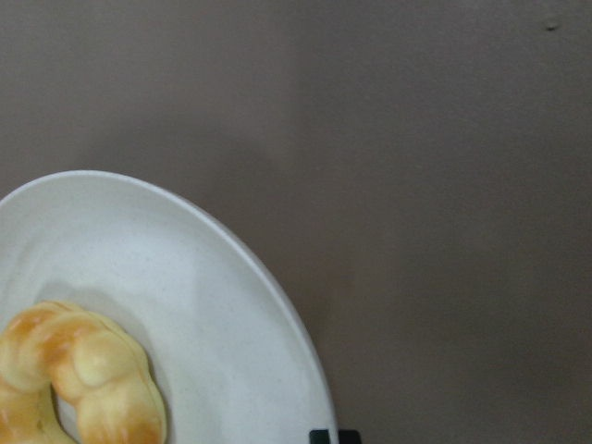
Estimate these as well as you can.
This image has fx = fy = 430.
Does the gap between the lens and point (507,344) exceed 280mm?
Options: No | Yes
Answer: No
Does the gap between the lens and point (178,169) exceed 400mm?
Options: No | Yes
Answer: No
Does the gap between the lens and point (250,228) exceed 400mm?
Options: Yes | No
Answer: No
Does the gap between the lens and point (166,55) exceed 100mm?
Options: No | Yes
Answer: Yes
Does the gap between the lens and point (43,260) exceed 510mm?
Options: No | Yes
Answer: No
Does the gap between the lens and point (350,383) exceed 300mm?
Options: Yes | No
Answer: No
